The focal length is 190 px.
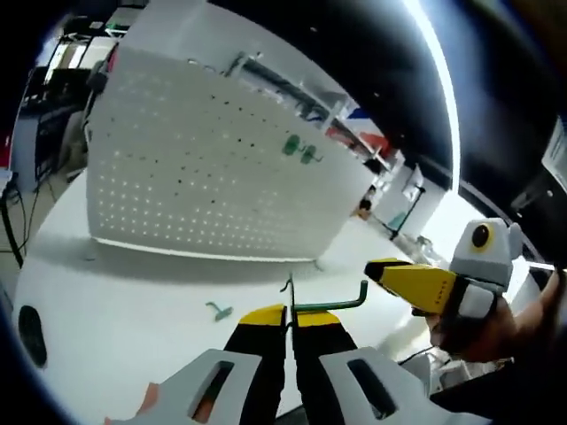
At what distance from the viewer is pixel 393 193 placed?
4576 mm

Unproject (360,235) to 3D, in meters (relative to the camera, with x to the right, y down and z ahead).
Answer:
(0.553, 0.140, 1.331)

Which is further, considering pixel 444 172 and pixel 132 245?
pixel 444 172

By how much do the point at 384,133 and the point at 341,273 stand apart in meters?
4.314

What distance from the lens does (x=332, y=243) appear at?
0.904 meters

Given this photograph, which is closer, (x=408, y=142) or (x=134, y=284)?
(x=134, y=284)

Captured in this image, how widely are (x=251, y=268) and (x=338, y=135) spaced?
10.878ft

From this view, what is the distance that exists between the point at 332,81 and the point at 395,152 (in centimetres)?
262.5

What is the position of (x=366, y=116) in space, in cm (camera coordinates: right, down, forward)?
(170.7, -212.6, 334.6)

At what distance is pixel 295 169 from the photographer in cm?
39.9

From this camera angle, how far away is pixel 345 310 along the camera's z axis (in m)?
0.498

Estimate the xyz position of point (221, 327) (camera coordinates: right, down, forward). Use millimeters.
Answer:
(-118, 202, 286)

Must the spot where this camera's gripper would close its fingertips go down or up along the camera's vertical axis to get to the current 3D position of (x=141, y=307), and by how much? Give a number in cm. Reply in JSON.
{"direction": "down", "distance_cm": 10.5}

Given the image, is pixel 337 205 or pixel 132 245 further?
pixel 337 205

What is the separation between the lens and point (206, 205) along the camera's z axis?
0.348 metres

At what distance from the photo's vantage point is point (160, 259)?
13.13 inches

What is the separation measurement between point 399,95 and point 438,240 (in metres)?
3.756

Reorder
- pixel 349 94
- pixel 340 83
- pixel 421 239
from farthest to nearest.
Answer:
pixel 421 239 → pixel 349 94 → pixel 340 83

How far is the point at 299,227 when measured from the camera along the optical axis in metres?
0.521

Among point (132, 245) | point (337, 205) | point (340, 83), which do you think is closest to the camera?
point (132, 245)

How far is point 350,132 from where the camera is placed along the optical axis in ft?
9.333

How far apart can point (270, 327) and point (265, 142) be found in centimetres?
31.7

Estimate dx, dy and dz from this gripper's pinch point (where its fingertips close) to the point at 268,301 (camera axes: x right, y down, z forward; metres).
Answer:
(-0.037, 0.146, 0.279)

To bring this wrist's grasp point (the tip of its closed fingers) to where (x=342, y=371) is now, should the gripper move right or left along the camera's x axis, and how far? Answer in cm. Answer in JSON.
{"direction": "right", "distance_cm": 2.1}

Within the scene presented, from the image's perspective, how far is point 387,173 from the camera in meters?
4.263

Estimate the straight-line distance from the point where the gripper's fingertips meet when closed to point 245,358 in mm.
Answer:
74

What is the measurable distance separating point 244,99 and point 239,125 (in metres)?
0.046
